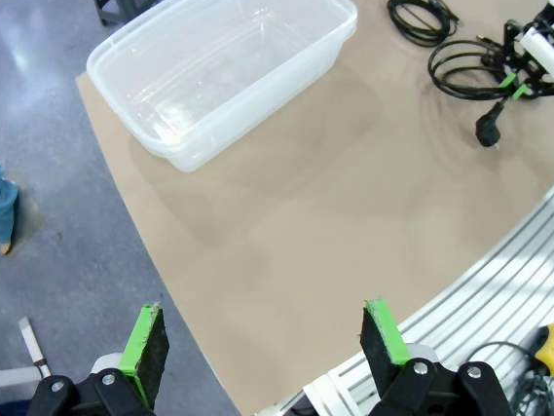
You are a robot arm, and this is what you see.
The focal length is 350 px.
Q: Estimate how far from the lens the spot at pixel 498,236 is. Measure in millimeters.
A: 446 millimeters
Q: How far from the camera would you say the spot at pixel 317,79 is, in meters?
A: 0.513 meters
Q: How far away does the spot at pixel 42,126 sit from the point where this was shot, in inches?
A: 60.3 inches
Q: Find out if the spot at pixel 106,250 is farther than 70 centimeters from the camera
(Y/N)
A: Y
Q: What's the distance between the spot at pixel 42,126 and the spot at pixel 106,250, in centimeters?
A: 82.5 centimeters
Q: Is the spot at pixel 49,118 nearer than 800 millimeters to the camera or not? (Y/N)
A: N
